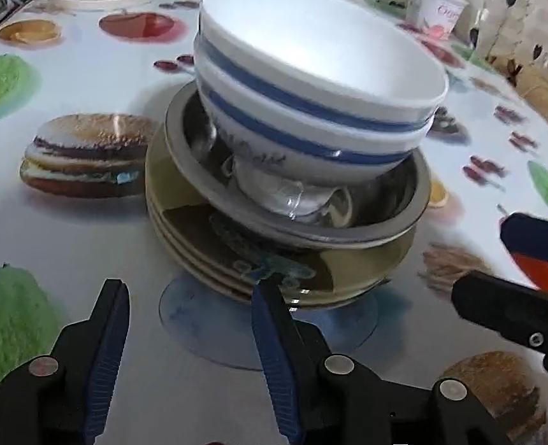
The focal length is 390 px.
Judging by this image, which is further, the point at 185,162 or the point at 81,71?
the point at 81,71

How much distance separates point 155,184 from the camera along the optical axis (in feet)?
0.570

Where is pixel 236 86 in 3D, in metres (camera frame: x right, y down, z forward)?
(-0.012, -0.046, 0.127)

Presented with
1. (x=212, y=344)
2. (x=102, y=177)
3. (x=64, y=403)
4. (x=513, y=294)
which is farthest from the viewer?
(x=102, y=177)

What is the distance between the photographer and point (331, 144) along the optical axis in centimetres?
13.1

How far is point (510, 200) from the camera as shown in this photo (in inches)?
12.09

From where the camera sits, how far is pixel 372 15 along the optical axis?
0.610 ft

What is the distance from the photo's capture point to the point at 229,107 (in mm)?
133

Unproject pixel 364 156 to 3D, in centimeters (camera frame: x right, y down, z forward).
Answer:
(3.3, -2.3, 13.7)

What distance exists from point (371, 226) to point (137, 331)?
10.8 centimetres

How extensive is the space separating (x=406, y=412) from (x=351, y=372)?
0.016 m

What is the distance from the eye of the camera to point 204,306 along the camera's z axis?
0.178 m

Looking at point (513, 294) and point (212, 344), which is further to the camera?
point (212, 344)

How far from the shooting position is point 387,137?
5.22 inches

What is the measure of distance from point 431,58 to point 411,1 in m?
0.549

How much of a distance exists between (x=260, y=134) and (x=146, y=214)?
3.82 inches

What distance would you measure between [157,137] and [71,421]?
0.524 feet

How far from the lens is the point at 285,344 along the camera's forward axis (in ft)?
0.301

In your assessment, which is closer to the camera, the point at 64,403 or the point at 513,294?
the point at 64,403

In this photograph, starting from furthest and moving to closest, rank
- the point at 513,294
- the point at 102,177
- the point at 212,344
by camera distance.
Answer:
the point at 102,177 → the point at 212,344 → the point at 513,294

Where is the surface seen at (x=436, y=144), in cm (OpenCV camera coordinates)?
(15.0, -6.6, 33.0)

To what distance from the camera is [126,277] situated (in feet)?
0.577

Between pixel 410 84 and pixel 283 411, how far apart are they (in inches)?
5.97
